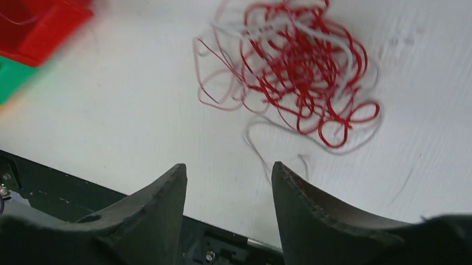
Prompt: Tell me how much farther the gripper must advance to line up with the bright red coil at x=300, y=74. In cm, please.
Response: Around 10.8 centimeters.

Prompt: From fingertips to the red bin at x=27, y=19, what's the distance in cm?
Response: Around 33.2 centimeters.

Prompt: You're trying to reach the bright red coil at x=300, y=74. Move left or right?
Response: Right.

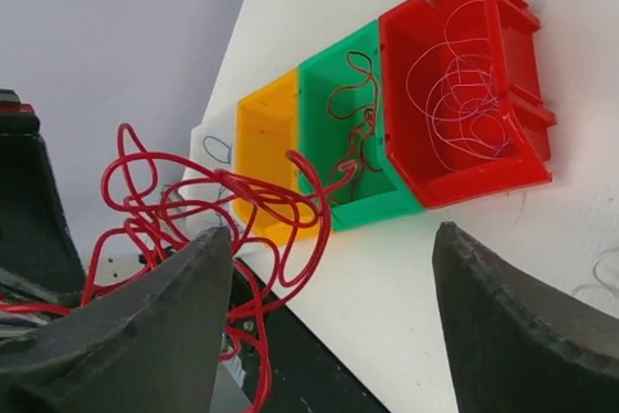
Prompt: Tell me how much farther the gripper must advance to line up with the red bin at x=467, y=118. In cm, please.
Response: Around 27.4 centimeters.

Prompt: You're trying to reach the red bin at x=467, y=118. Move left or right?
Response: Right.

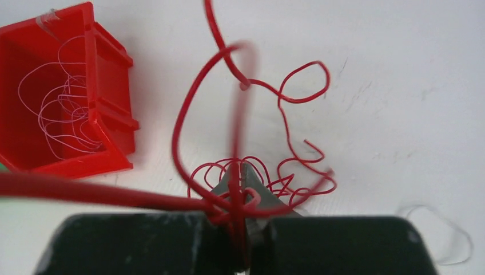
Prompt: Tell me how much farther the gripper must advance to line up with the red bin at x=38, y=153. In cm, please.
Response: Around 8.4 centimeters.

Prompt: You're trying to reach the red bin at x=38, y=153. Move left or right?
Response: Left.

